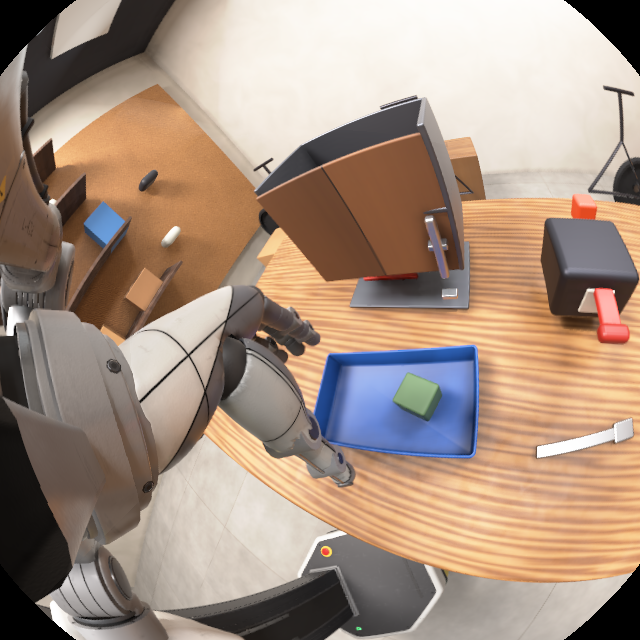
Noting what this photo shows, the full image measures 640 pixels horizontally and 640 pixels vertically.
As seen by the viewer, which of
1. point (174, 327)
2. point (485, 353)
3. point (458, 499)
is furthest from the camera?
point (485, 353)

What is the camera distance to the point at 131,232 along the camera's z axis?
57.28 inches

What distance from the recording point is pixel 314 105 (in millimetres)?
1575

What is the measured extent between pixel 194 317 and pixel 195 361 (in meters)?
0.020

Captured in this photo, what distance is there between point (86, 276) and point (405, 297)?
5.433ft

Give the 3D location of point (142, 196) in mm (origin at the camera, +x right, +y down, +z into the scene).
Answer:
(-1494, -1039, 1470)

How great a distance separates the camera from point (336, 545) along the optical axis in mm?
615

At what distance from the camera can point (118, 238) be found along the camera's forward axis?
1.210 m

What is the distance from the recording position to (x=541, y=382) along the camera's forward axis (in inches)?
9.83

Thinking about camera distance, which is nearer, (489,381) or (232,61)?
(489,381)

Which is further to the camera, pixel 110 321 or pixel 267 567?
pixel 110 321

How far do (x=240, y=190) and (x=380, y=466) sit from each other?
8.777 ft

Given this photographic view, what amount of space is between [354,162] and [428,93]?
198.5cm

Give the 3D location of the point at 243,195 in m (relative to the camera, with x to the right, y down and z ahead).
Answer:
(-0.820, -1.335, 2.279)

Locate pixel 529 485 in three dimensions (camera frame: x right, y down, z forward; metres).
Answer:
(0.286, 0.226, 0.186)

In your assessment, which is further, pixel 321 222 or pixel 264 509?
pixel 264 509

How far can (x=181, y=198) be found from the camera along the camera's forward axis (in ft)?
5.771

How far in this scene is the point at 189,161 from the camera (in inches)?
68.55

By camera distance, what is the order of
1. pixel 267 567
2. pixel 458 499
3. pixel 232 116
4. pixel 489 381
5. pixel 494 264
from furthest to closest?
pixel 232 116 > pixel 267 567 > pixel 494 264 > pixel 489 381 > pixel 458 499

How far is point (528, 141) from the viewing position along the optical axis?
3.421 feet

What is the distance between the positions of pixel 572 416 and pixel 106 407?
453 millimetres

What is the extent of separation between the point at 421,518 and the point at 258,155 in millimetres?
3084

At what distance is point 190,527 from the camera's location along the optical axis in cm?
121.3
